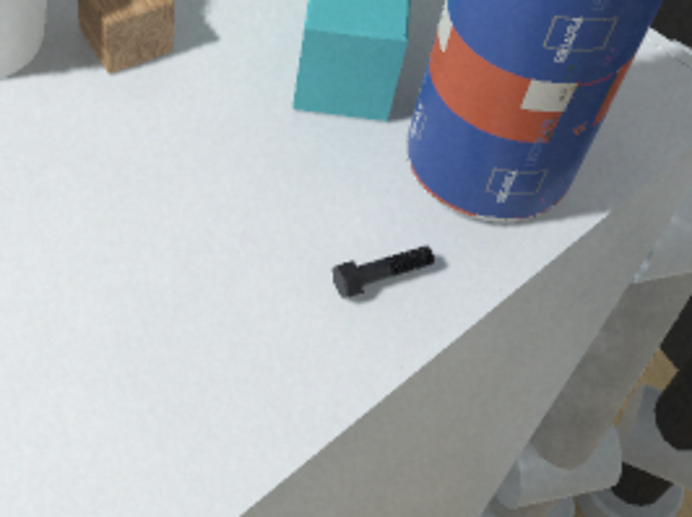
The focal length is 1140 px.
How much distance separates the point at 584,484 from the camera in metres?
0.943

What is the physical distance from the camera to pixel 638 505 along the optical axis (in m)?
1.053

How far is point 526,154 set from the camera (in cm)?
41.8

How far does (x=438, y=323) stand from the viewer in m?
0.426

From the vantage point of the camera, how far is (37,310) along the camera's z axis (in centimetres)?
40.5

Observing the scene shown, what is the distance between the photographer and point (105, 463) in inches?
14.79

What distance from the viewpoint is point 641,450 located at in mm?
973

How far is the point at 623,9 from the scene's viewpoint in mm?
365

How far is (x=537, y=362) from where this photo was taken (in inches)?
23.10
